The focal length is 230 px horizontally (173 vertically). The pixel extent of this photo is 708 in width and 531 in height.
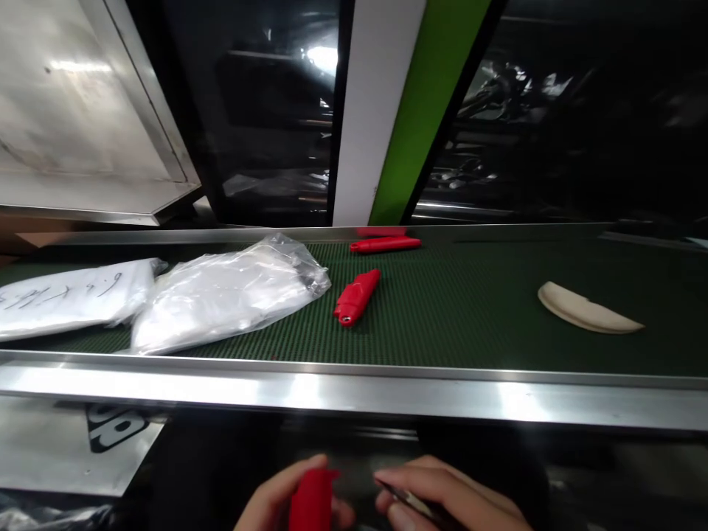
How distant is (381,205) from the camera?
52.9cm

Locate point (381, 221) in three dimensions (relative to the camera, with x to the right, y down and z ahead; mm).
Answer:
(65, -137, 566)

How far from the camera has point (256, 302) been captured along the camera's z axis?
322mm

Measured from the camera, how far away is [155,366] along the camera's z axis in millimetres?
244

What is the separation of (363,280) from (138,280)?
0.348 m

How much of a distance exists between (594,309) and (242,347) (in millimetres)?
435

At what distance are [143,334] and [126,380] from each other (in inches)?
2.49

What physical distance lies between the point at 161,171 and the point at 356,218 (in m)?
0.384

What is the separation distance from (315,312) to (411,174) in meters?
0.389

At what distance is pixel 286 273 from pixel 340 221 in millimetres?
237

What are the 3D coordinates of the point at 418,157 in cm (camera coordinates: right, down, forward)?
(11.7, -26.1, 44.1)

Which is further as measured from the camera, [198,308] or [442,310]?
[442,310]

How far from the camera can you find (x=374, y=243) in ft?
1.384

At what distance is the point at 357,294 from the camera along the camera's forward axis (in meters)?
0.318

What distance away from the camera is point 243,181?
74.0cm

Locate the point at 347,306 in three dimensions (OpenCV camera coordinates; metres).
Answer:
(-0.008, 0.072, 0.305)

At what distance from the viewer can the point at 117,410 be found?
1.295 ft

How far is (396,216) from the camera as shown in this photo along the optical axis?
0.556 metres

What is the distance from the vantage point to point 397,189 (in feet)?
1.618
